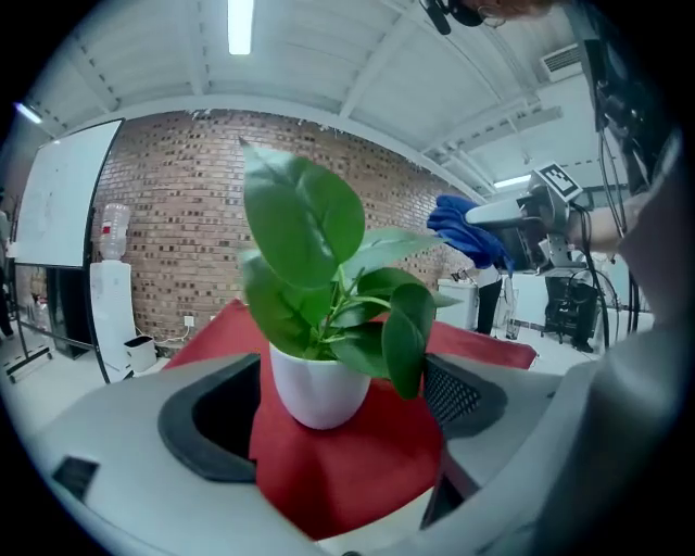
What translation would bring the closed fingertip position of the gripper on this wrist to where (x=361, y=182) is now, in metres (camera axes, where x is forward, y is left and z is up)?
(1.795, -0.127, 1.197)

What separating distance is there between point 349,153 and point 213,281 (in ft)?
6.95

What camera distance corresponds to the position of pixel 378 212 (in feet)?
6.65

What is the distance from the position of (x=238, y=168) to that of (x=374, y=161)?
1.67m

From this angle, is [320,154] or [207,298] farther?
[320,154]

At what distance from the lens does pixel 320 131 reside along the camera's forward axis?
165.3cm

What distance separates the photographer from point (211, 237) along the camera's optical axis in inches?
50.03

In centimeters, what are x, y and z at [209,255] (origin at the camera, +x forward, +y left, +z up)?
(127.1, 132.6, 17.5)

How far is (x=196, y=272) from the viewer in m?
1.23

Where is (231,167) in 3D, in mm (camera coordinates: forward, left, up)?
(1292, 1202, 1086)

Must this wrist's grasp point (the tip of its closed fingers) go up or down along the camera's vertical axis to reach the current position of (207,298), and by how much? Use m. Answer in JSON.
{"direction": "down", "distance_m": 0.174}

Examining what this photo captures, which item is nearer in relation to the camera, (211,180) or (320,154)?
(211,180)

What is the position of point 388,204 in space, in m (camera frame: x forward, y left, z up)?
(2.095, -0.511, 0.940)

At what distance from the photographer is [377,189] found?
201.2 cm

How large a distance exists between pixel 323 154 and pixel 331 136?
34.4cm

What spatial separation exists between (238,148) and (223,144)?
0.610 feet

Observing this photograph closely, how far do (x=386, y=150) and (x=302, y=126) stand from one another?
1213mm

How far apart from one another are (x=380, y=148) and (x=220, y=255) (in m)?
2.44

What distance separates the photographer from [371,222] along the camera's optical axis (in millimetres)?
1988

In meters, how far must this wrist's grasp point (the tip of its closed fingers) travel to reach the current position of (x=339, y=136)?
2.47

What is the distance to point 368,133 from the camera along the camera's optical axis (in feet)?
6.35

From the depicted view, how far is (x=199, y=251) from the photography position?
123.0 cm

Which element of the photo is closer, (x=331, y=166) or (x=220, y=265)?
(x=220, y=265)

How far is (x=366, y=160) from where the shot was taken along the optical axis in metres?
1.93
